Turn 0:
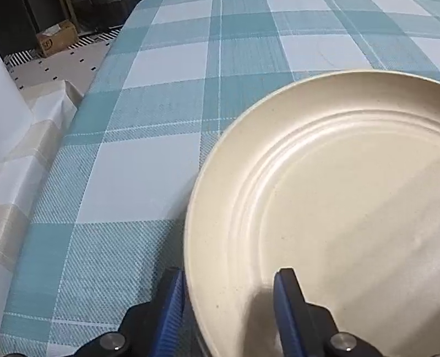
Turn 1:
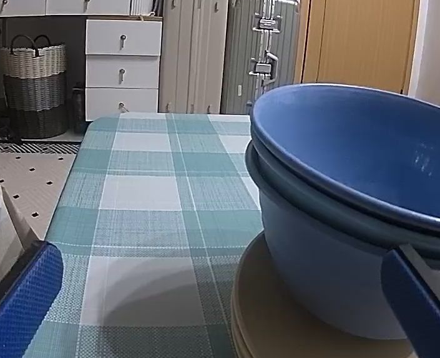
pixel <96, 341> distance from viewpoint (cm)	23.6
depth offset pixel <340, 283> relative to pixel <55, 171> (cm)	-158.9
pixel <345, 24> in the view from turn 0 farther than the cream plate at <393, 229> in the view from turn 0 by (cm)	21.9
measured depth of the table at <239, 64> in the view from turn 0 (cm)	34.0
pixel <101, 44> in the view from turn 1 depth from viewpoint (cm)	187.3
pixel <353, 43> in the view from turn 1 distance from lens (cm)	288.3
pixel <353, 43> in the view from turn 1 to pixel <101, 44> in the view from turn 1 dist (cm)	205.8
